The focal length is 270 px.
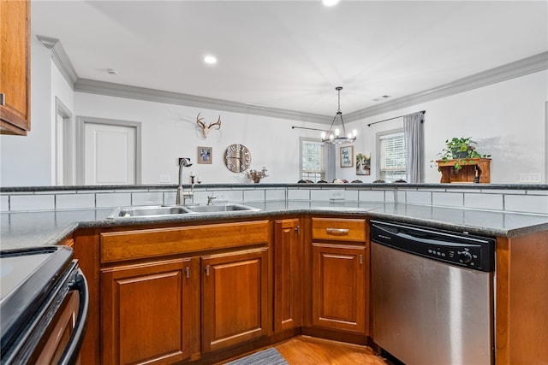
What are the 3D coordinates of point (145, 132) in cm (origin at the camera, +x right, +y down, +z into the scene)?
(-199, -77, 422)

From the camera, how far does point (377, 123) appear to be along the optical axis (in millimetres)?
5234

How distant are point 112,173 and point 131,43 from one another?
80.7 inches

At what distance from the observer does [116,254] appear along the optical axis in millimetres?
1405

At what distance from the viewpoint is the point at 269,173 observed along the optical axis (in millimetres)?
5398

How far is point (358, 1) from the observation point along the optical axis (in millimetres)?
2113

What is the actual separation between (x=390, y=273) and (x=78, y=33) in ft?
11.0

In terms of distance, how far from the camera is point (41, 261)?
76cm

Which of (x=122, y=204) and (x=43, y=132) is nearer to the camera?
(x=122, y=204)

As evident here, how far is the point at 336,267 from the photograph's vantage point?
186 centimetres

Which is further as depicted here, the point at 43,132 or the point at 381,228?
the point at 43,132

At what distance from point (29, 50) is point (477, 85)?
4.67 m

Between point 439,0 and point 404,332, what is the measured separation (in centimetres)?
243

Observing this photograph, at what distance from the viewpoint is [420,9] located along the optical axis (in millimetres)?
2252

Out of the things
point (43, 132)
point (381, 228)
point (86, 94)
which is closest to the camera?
point (381, 228)

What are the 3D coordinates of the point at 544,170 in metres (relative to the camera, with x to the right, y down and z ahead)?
(3.11, -0.14, 3.13)

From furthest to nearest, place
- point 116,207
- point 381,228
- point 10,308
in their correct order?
point 116,207 → point 381,228 → point 10,308

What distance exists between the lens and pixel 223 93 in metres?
4.44

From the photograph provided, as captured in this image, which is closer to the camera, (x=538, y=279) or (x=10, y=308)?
(x=10, y=308)

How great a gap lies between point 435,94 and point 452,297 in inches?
151

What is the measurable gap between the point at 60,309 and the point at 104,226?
81cm

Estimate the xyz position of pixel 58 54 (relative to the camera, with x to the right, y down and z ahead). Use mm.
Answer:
(-2287, -1364, 2889)

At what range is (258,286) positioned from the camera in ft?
5.87
